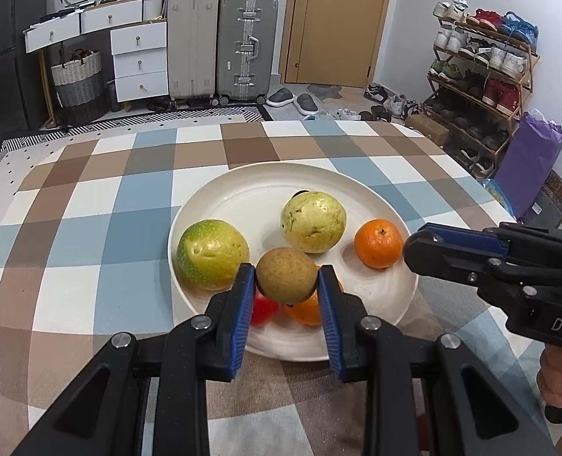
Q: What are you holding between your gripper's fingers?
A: A brown round fruit
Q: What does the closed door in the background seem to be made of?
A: Wood
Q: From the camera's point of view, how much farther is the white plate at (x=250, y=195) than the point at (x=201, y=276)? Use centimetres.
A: 11.3 centimetres
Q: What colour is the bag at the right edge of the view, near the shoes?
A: The bag is purple.
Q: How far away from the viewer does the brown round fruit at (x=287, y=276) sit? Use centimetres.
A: 12.2 centimetres
